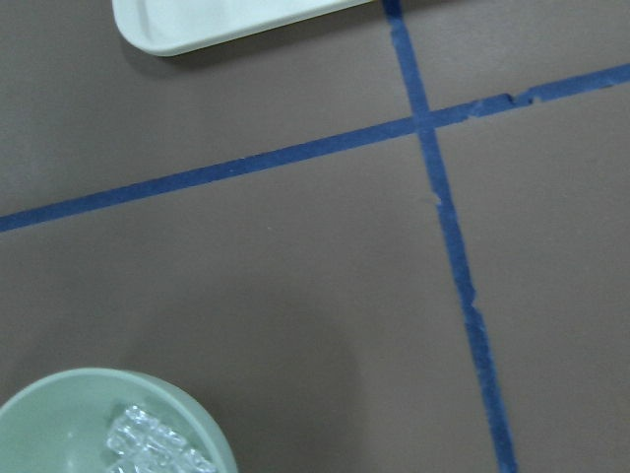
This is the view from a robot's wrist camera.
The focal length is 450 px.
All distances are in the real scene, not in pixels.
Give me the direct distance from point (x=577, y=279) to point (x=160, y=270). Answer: 231 millimetres
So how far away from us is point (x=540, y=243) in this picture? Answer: 242 millimetres
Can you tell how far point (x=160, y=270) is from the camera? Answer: 271 millimetres
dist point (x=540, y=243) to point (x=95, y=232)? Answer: 258 millimetres
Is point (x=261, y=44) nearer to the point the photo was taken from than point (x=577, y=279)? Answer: no
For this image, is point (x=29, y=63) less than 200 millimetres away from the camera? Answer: no
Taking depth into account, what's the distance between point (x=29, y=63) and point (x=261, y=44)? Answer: 160 millimetres
